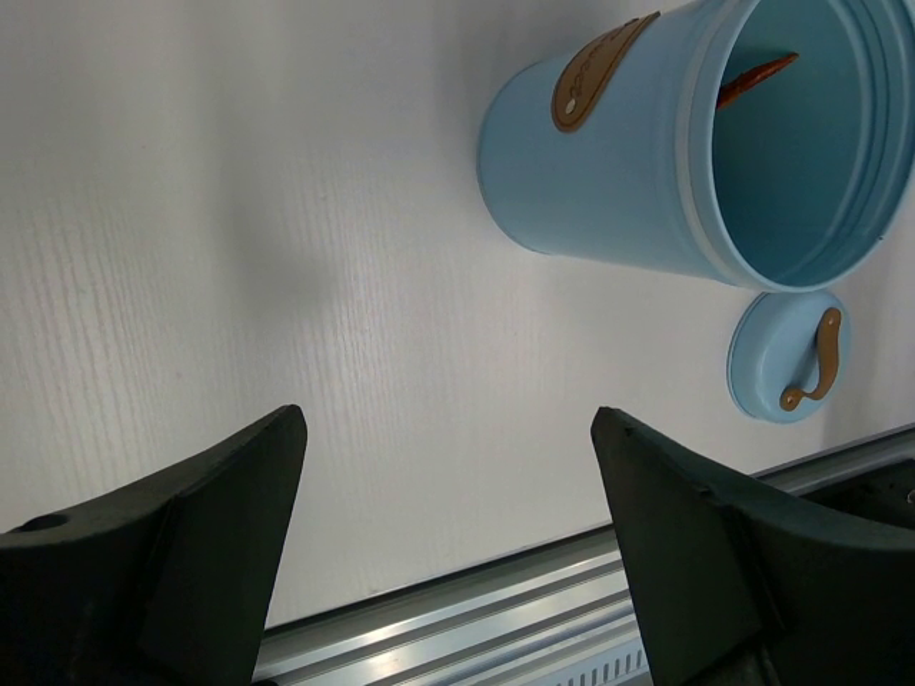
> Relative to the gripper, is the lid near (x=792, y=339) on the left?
No
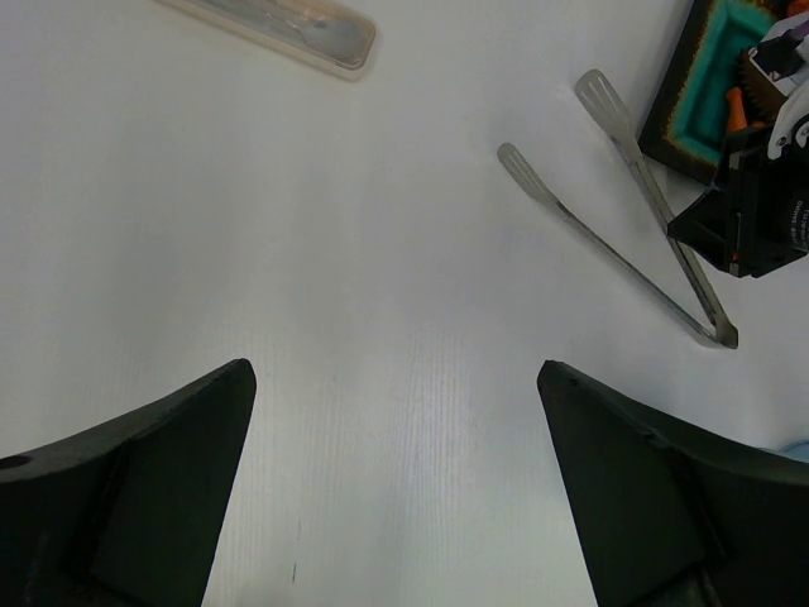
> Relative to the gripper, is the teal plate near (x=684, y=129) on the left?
No
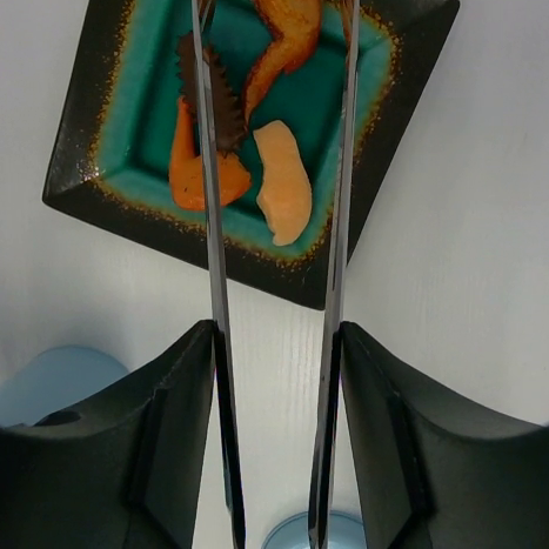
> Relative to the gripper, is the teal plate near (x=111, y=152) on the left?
Yes
